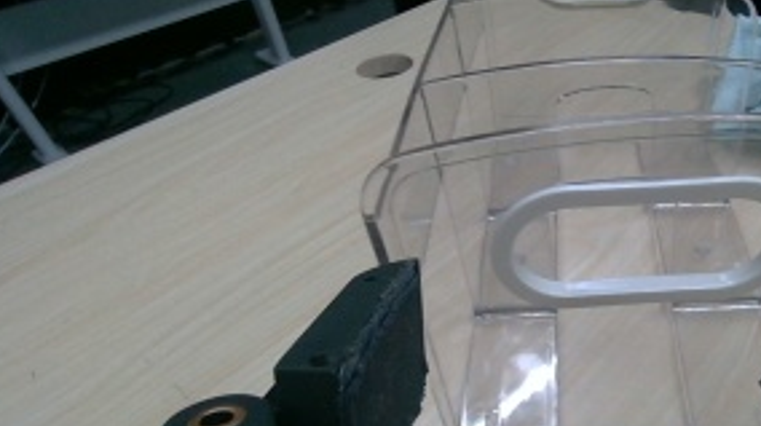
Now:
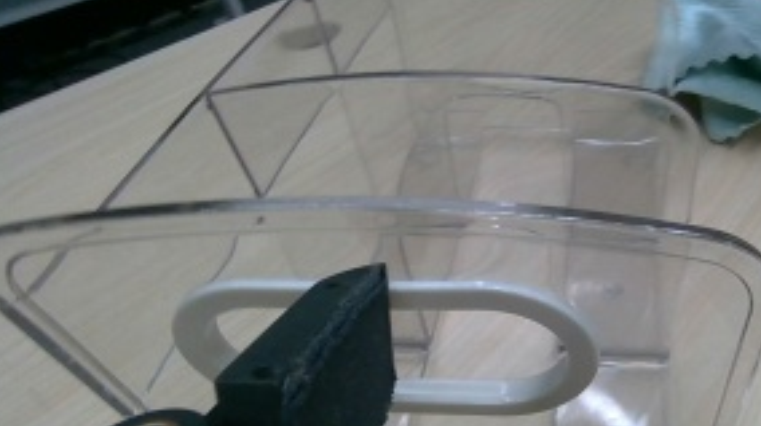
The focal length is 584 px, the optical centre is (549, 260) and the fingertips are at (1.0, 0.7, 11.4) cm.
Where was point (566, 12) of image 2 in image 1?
[639, 33]
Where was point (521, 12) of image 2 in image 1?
[597, 33]
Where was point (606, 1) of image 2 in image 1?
[675, 21]
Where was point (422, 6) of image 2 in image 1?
[510, 29]
